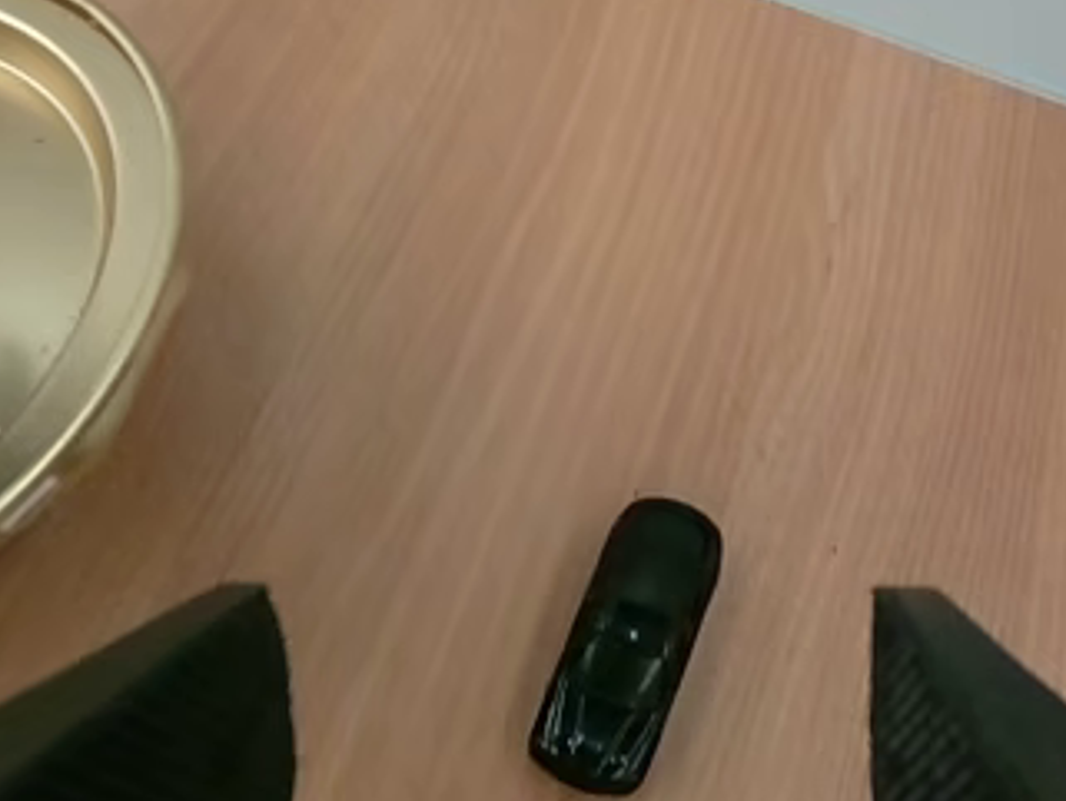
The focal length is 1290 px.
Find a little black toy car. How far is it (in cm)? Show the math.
Position in the image: (632, 646)
Endpoints: (576, 785), (680, 504)
Span in the image = sqrt((680 - 576)**2 + (785 - 504)**2) = 300 px
True span ~ 6.7 cm
Depth = focal length * true span / span in the image = 1290 * 6.7 / 300 = 28.8 cm
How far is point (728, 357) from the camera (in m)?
0.355
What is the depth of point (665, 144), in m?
0.389
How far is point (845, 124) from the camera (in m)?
0.409
